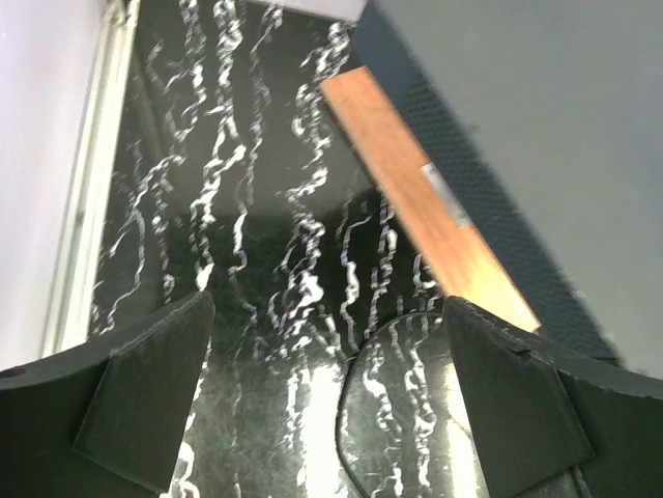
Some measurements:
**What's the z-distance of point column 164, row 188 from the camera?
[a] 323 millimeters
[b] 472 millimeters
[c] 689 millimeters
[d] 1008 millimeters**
[b] 472 millimeters

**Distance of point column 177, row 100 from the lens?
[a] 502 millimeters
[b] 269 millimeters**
[a] 502 millimeters

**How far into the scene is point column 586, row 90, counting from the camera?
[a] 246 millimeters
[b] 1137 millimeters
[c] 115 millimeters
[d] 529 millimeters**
[a] 246 millimeters

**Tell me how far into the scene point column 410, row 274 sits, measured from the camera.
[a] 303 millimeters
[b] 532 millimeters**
[b] 532 millimeters

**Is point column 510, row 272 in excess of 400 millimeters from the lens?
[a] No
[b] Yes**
[a] No

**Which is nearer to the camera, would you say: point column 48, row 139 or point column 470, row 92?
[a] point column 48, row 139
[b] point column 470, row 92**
[b] point column 470, row 92

